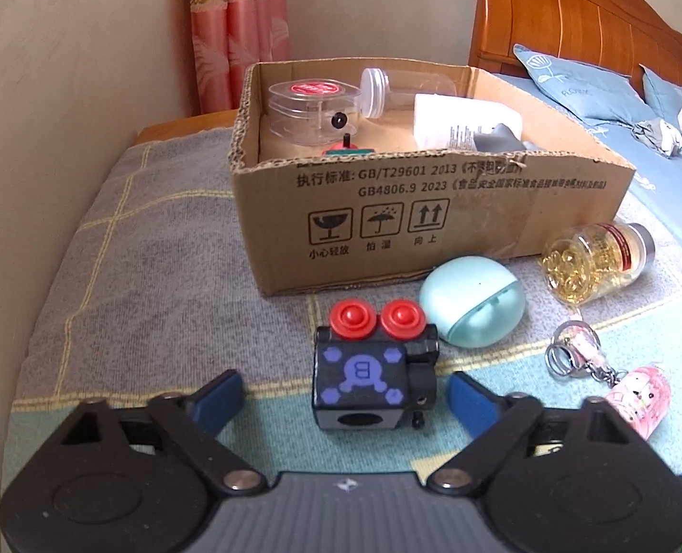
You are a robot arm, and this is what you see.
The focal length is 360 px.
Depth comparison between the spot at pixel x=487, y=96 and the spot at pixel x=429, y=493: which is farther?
the spot at pixel x=487, y=96
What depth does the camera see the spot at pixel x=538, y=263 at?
It's roughly 21.8 cm from the lens.
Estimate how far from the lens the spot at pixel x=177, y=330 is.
I'd say 17.1 cm.
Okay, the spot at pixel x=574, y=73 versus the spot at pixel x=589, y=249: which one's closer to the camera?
It looks like the spot at pixel x=589, y=249 is nearer.
